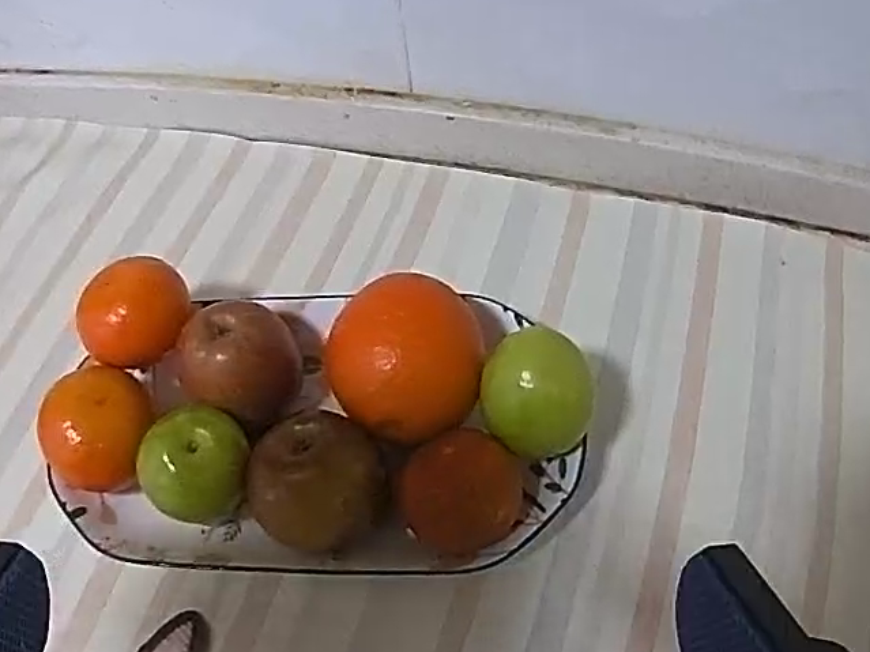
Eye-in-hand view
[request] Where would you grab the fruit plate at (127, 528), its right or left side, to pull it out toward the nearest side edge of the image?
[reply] left
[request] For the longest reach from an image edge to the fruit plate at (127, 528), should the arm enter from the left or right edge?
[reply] right
